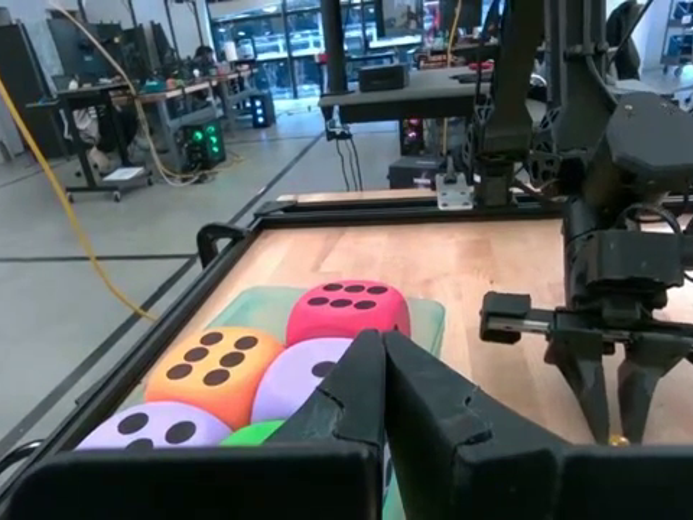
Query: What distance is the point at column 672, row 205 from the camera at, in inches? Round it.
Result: 26 in.
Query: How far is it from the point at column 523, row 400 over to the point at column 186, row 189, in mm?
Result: 4145 mm.
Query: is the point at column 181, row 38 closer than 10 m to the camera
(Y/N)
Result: Y.
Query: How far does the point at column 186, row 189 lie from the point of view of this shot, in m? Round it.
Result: 4.13 m.
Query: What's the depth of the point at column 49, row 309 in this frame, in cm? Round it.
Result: 233 cm.
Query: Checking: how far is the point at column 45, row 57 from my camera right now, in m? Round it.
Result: 4.31 m.
